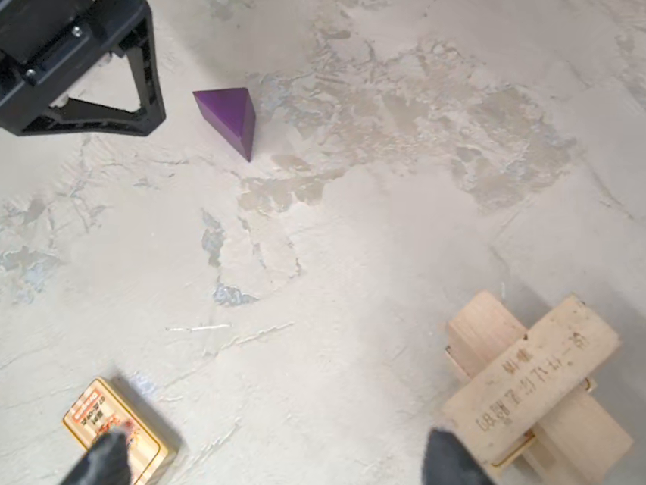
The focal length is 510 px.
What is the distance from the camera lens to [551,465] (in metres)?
0.24

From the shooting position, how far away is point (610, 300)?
30.2 centimetres

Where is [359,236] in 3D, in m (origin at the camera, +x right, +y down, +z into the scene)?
(0.021, -0.005, 0.329)

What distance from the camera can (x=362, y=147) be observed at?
35.6cm

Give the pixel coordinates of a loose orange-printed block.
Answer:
(106, 417)

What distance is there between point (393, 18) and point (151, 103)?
25.2 cm

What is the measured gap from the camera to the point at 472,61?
1.240 ft

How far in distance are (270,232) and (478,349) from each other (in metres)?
0.15

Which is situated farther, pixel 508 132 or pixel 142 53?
pixel 508 132

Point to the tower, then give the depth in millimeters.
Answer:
(532, 390), 214 millimeters

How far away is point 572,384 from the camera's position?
21.4cm

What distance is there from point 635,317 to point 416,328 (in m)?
0.11

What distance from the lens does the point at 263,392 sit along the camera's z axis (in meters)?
0.29

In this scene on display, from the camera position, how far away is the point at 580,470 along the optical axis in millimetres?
217

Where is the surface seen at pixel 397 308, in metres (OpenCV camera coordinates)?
(0.041, 0.034, 0.308)

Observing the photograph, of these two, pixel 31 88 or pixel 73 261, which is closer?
pixel 31 88

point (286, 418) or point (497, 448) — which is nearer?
point (497, 448)

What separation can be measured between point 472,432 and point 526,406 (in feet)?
0.07

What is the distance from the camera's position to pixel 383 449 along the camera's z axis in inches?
11.00
